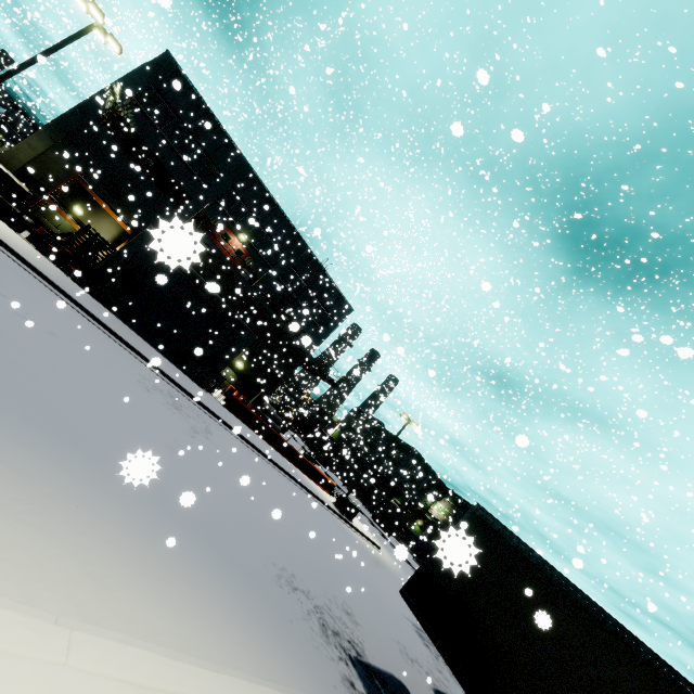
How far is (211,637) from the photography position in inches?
196

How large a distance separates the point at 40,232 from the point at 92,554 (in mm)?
19674

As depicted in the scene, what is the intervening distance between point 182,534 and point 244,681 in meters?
3.10

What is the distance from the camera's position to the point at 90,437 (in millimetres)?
6945

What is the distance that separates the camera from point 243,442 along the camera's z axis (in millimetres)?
19703

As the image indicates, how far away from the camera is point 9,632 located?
9.02 ft

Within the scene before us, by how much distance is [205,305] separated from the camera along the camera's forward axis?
72.7 feet

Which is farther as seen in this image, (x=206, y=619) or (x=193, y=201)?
(x=193, y=201)

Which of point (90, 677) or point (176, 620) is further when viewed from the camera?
point (176, 620)

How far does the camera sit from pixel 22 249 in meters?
14.7

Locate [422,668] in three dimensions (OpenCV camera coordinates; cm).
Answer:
(251, 1071, 1155)

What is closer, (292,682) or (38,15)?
(292,682)

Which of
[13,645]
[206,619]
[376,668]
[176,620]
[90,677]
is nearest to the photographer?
[13,645]

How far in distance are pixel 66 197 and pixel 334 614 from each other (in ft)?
95.3

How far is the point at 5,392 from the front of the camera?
5.96 meters

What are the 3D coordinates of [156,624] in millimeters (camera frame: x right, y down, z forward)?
(-2414, 3515, 4402)

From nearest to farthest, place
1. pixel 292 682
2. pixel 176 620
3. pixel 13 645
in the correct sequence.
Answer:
1. pixel 13 645
2. pixel 176 620
3. pixel 292 682

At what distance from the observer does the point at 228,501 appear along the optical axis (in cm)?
1011

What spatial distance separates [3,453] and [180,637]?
3.44 metres

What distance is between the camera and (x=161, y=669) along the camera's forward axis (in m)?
3.52

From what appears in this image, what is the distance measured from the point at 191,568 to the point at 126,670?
9.53 ft

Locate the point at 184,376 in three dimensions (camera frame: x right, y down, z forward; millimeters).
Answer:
(-9862, 1814, 21109)

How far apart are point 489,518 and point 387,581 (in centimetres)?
1467
